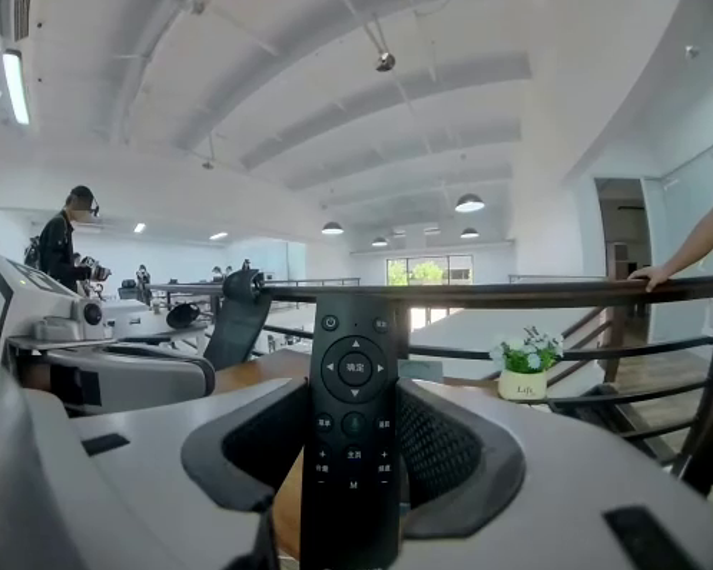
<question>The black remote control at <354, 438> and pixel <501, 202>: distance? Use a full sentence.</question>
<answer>The Euclidean distance from the black remote control at <354, 438> to pixel <501, 202> measures 6.29 meters.</answer>
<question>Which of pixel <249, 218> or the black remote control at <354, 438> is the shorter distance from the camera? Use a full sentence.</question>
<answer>Of the black remote control at <354, 438> and pixel <249, 218>, the one nearer the lens is the black remote control at <354, 438>.</answer>
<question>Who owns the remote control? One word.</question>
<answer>Unknown</answer>
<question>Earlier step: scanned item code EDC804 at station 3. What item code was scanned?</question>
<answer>EDC804</answer>
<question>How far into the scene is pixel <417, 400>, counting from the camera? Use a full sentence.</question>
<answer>The camera depth at pixel <417, 400> is 0.08 meters.</answer>
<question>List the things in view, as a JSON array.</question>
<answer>["remote control", "gripper", "potted plant", "railing", "person in a dark cap", "hand", "hanging lamps", "window", "doorway"]</answer>
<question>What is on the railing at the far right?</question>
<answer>A person's hand</answer>
